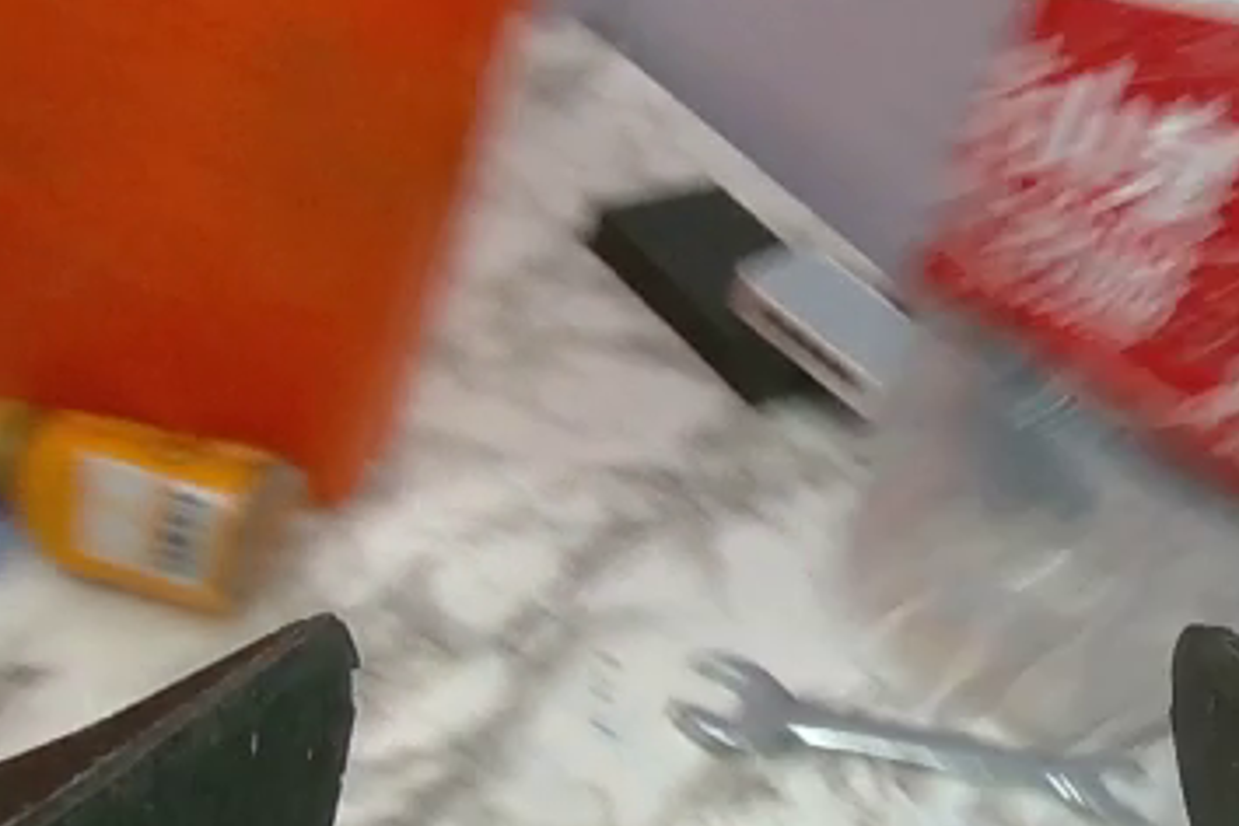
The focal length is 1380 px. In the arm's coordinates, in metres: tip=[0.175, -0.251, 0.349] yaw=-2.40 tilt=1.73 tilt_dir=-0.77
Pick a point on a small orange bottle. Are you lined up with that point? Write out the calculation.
Small orange bottle: at (162, 516)
Going straight down, the gripper lands: below the picture
Offset right in the picture ≈ -0.137 m
Offset up in the picture ≈ 0.261 m
Picture right, in the arm's axes = (cos(yaw), sin(yaw)) = (cos(-2.40), sin(-2.40)) = (-0.737, -0.675)
Picture up, in the arm's axes = (-sin(yaw), cos(yaw)) = (0.675, -0.737)
Move = offset right · picture right + offset up · picture up = -0.137 · (-0.737, -0.675) + 0.261 · (0.675, -0.737) = (0.277, -0.100) m
Target = tip + move = (0.175, -0.251) + (0.277, -0.100) = (0.452, -0.351) m
Distance to move = √(0.277² + (-0.100)²) = 0.294 m
Lined up (within 0.02 m)? 0.294 ≥ 0.02, so no
